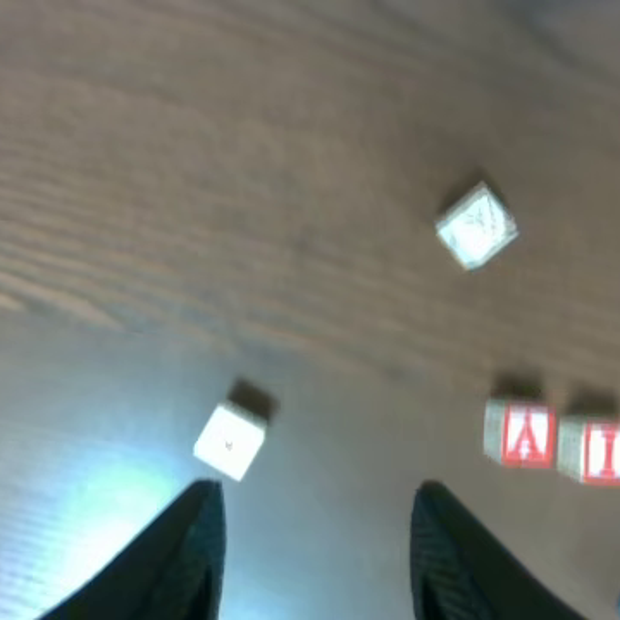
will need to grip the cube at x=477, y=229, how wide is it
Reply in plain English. Width-wise, the cube at x=477, y=229 comes in at 1.5 in.
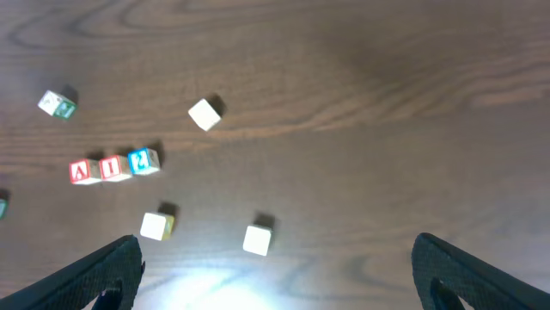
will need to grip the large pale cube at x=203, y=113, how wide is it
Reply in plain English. Width-wise, the large pale cube at x=203, y=113 comes in at 1.6 in.
